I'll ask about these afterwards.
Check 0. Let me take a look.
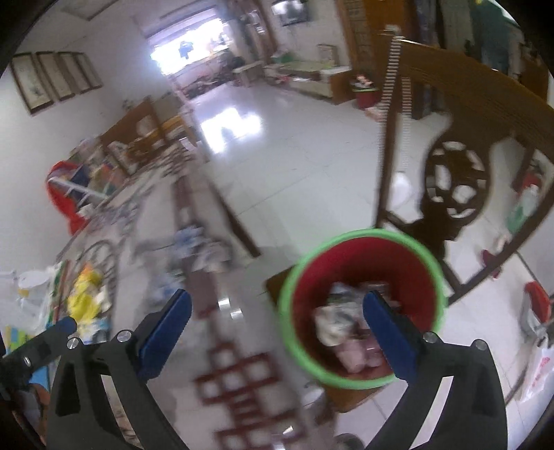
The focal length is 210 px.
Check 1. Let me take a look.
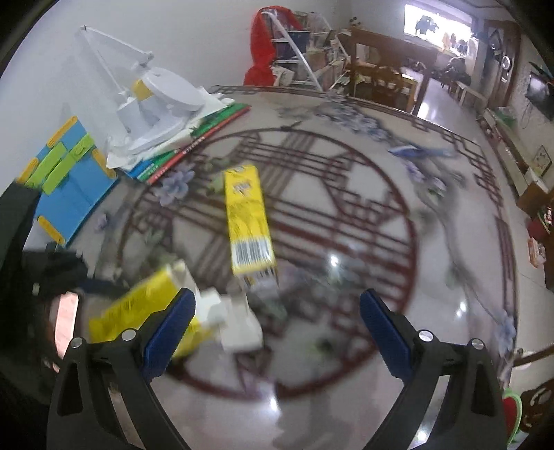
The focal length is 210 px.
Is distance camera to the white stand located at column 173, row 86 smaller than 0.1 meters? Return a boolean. false
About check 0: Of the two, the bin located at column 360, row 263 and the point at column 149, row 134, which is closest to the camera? the bin located at column 360, row 263
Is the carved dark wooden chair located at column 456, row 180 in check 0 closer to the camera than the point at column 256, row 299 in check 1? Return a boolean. false
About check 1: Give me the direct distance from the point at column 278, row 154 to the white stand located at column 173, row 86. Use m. 0.273 meters
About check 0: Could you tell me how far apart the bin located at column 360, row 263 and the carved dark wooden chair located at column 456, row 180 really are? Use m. 0.261 meters
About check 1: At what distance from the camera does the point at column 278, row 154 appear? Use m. 0.337 meters
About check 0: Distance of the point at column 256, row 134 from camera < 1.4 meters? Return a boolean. false
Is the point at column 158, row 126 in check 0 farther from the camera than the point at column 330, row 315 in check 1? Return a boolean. true
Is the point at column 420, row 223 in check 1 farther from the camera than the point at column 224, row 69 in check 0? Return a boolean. false
